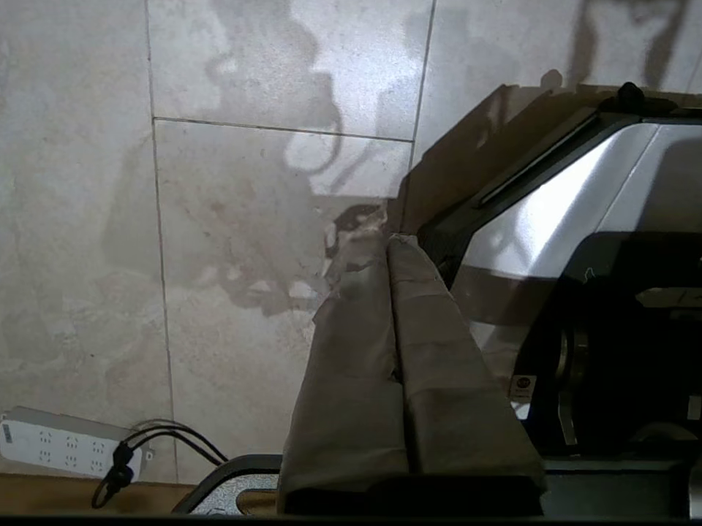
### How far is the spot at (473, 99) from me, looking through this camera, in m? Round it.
0.60

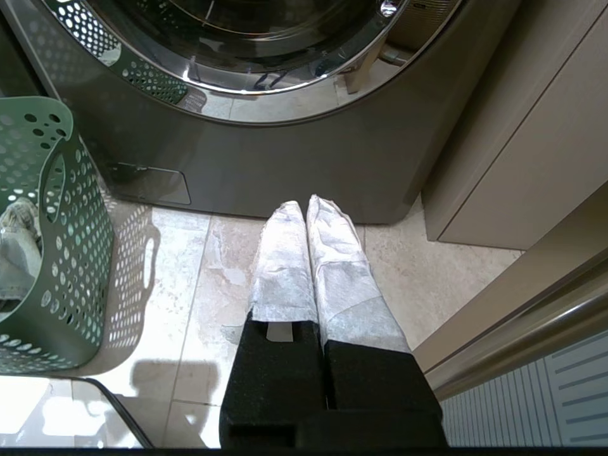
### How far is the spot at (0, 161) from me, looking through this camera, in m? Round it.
0.69

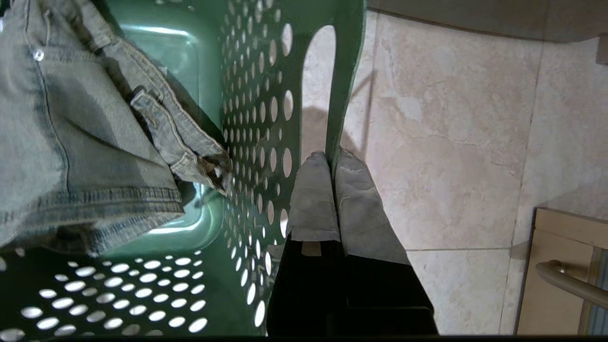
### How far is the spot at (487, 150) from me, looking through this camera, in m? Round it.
0.55

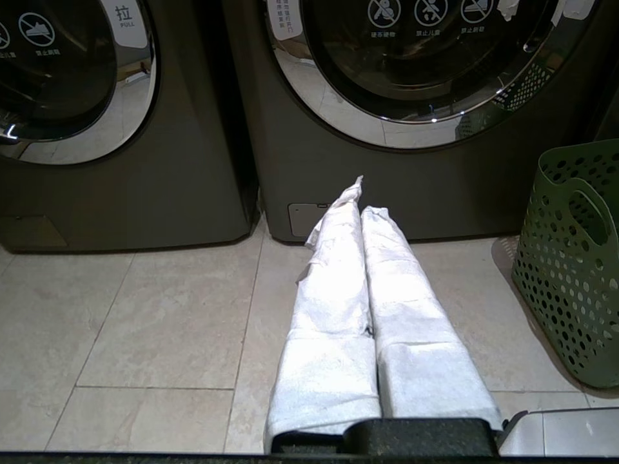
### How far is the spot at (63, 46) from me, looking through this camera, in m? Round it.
0.74

